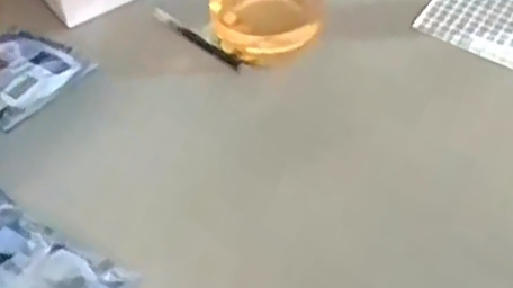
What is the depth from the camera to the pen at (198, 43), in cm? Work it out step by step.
Edges: (153, 10), (240, 67)
Real size across the line of sight ≈ 11.2 cm
Apparent size = √((240 − 153)² + (67 − 10)²) = 104 px
Focal length ≈ 710 px
Depth = focal length × real size ÷ apparent size = 710 × 11.2 ÷ 104 = 76.5 cm
